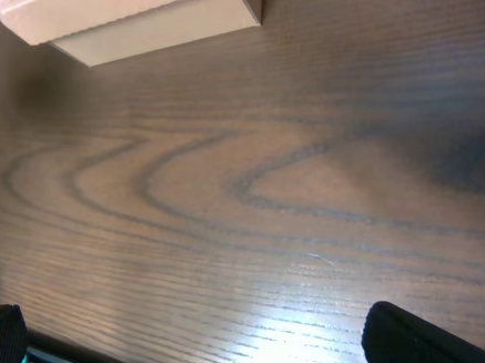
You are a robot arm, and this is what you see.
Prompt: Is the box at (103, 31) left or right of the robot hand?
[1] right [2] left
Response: [2]

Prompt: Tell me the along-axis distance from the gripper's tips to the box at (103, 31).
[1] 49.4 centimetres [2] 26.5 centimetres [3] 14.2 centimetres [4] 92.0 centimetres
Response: [2]

